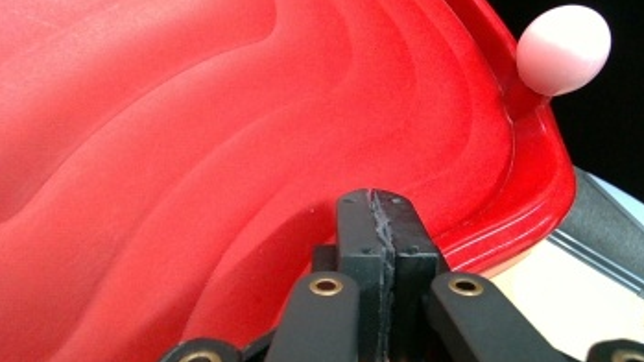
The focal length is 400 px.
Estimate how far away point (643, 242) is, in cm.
130.3
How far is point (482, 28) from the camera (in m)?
0.17
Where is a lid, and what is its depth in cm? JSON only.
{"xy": [168, 181], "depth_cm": 9.1}
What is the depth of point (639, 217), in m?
1.30
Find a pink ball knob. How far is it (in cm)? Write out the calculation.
Pixel: (563, 48)
Endpoints: (534, 21), (591, 78)
Span in the image = √((591 − 534)² + (78 − 21)²) = 81 px
Actual span ≈ 3.0 cm
Distance from the camera = focal length × actual span / span in the image = 400 × 3.0 / 81 = 14.8 cm
